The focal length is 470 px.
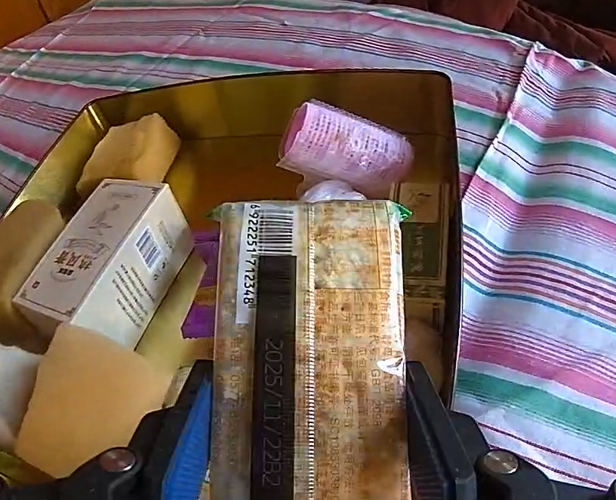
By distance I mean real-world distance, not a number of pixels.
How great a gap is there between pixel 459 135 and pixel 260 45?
232mm

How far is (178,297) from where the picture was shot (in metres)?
0.256

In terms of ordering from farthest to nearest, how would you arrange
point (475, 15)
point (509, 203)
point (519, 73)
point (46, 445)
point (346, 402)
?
point (475, 15)
point (519, 73)
point (509, 203)
point (46, 445)
point (346, 402)

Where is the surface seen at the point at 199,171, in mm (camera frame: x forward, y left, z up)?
(322, 77, 56)

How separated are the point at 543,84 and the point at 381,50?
0.141 metres

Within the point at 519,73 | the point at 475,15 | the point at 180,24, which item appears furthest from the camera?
the point at 180,24

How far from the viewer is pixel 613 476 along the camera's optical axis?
0.154 meters

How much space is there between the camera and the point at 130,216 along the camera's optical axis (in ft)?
0.749

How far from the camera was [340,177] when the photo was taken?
0.765 ft

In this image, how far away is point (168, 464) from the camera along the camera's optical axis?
3.00 inches

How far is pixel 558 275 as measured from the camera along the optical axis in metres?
0.220

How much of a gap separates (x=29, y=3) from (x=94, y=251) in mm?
892

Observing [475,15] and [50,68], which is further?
[50,68]

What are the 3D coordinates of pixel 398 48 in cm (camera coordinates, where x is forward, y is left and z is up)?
(37.2, -7.9, 17.5)

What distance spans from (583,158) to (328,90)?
0.573 ft

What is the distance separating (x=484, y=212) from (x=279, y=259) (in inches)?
6.89

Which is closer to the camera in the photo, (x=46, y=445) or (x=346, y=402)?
(x=346, y=402)

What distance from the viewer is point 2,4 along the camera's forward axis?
700mm

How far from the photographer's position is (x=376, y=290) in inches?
4.61

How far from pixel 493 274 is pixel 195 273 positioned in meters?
0.168

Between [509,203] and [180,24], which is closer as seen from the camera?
[509,203]

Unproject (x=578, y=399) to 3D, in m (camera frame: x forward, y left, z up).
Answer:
(0.180, -0.125, -0.069)

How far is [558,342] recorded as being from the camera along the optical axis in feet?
0.651
